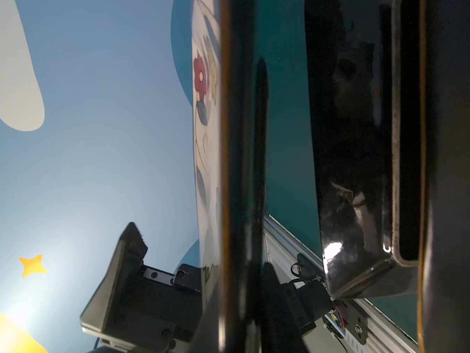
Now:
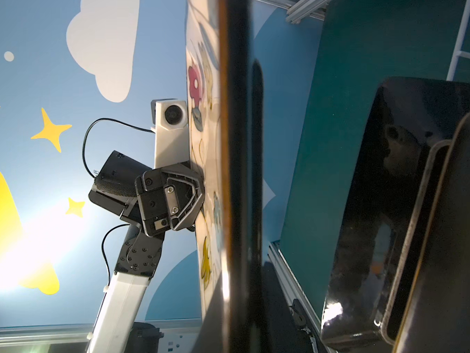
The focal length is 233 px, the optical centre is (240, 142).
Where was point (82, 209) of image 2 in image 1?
[42, 264]
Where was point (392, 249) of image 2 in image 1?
[380, 155]
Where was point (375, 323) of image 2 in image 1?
[385, 250]
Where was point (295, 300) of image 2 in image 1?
[299, 255]
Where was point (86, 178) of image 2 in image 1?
[32, 228]
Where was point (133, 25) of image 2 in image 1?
[18, 30]
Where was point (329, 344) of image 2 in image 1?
[341, 296]
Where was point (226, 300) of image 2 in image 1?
moved
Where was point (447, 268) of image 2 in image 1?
[463, 142]
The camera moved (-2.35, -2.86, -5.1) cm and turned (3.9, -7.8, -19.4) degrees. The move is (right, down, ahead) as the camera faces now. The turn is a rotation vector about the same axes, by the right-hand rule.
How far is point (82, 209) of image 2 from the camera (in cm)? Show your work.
In image 1: (42, 264)
Lens distortion: small, but non-square pixels can throw off triangulation
Depth ≈ 68.1 cm
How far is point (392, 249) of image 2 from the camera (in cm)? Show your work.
In image 1: (380, 155)
Lens distortion: small, but non-square pixels can throw off triangulation
Depth ≈ 16.5 cm
